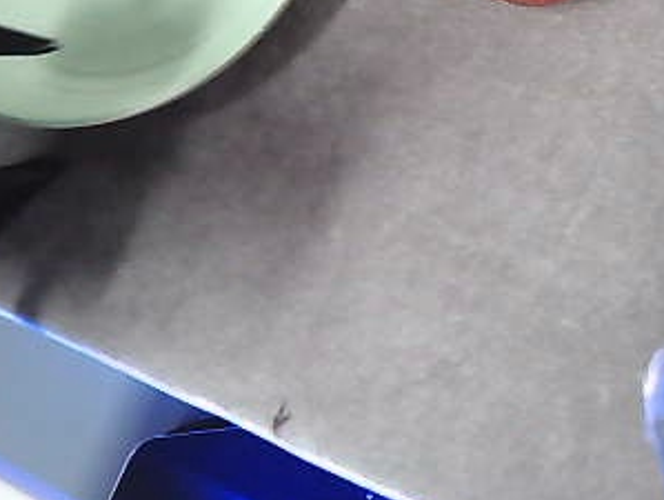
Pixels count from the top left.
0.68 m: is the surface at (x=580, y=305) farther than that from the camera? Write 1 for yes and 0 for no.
0
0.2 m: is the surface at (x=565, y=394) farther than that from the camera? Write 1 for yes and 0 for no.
1
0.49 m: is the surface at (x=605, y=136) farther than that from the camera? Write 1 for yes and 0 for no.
0
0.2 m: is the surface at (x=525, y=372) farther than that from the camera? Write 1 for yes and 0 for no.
1
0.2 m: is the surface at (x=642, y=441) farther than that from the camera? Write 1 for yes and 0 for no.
1
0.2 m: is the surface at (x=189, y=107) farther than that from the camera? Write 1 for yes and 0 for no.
1
